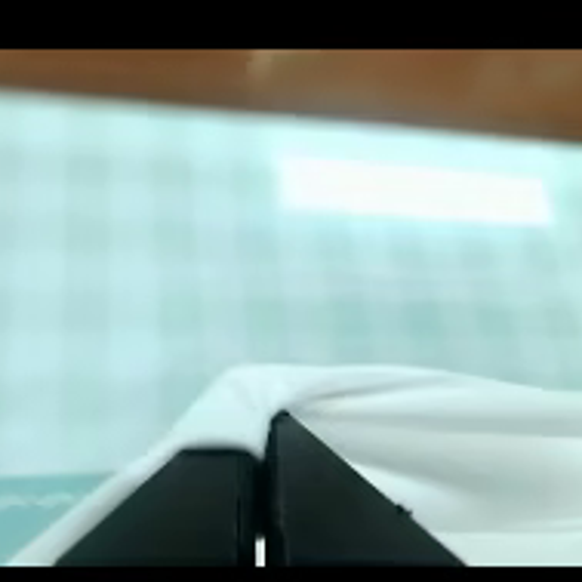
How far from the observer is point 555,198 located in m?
0.814

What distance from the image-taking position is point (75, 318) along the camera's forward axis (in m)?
0.602

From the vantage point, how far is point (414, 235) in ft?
2.443

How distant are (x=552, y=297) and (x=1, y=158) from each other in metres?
0.541

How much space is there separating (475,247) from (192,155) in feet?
0.973

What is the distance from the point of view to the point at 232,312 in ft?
2.115

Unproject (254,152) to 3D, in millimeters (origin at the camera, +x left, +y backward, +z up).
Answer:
(37, -737, 137)

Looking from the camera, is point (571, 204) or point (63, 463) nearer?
point (63, 463)

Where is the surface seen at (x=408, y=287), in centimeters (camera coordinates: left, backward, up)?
(-11.2, -71.1, 0.3)

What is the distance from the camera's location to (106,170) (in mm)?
688

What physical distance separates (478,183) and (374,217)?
0.134m

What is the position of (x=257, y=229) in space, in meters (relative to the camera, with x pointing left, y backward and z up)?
(0.032, -0.699, 0.058)

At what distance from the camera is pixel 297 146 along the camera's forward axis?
0.751 metres

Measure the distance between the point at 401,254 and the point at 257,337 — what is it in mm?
181

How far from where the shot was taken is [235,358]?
2.042 ft

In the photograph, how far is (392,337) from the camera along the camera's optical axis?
678mm

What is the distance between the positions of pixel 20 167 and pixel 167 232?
142 mm

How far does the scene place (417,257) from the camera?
2.402ft

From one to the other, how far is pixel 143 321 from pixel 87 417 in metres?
0.096
